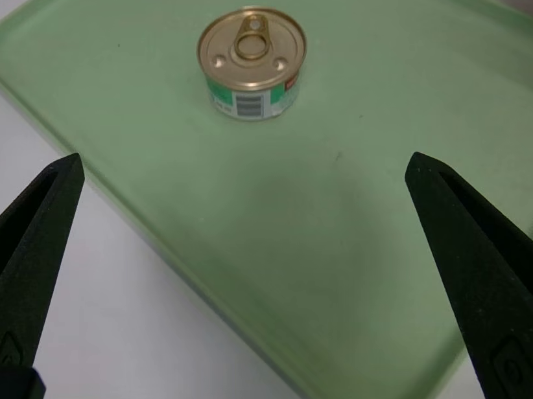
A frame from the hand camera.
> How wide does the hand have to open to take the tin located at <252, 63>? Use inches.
Around 2.4 inches across.
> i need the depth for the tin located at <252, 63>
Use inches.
Roughly 9.9 inches.
